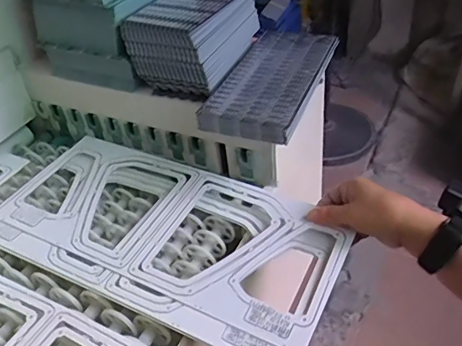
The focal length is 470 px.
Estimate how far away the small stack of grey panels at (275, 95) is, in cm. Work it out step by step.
Edges: (199, 128), (336, 37)
Physical size ≈ 20.9 cm
Size in pixels = sqrt((336 - 199)^2 + (128 - 37)^2) = 164 px
Depth = focal length * physical size / size in pixels = 470 * 20.9 / 164 = 59.9 cm
